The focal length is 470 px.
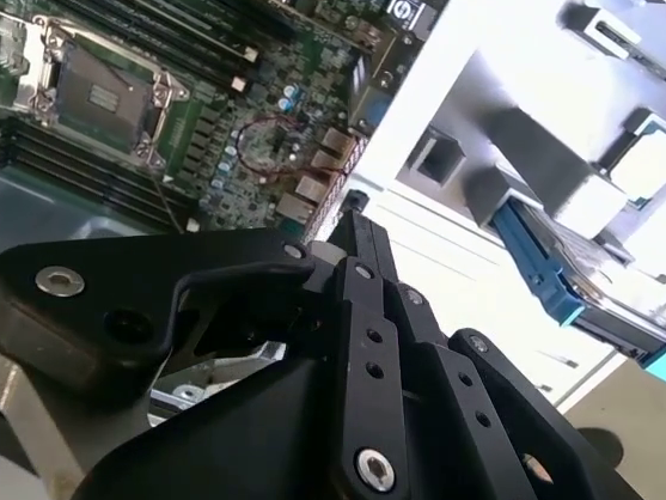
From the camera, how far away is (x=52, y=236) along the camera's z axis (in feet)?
1.095

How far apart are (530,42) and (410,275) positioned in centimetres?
20.5

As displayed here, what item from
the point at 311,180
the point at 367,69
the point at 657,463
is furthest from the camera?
the point at 657,463

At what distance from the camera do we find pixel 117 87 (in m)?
0.322

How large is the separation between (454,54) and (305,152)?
181mm

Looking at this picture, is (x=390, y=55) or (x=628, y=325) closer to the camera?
(x=390, y=55)

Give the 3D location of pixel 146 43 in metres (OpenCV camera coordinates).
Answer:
(-0.120, -0.133, 0.306)

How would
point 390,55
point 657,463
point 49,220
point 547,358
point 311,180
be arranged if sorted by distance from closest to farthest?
1. point 390,55
2. point 311,180
3. point 49,220
4. point 547,358
5. point 657,463

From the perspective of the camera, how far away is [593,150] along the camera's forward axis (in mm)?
351

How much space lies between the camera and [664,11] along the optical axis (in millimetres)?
303

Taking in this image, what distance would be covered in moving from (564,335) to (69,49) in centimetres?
47.6

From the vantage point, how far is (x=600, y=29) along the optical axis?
0.964ft

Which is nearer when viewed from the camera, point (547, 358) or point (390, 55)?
point (390, 55)

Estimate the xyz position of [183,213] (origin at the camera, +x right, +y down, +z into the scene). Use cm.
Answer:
(-11.5, -2.8, 36.8)

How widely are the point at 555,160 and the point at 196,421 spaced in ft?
0.826

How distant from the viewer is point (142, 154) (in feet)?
1.130

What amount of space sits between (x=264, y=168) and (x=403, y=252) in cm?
14.2

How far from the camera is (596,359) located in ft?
1.546

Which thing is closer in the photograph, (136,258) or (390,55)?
(136,258)

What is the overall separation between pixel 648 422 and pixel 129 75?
2.018 m

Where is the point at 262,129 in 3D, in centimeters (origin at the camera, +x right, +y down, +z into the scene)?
(-4.9, -8.5, 33.4)

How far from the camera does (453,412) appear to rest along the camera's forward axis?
0.268 ft

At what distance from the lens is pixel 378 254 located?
137 mm
